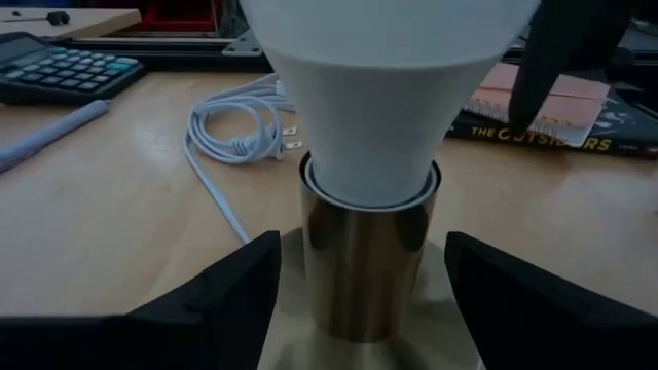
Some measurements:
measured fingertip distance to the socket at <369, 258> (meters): 0.011
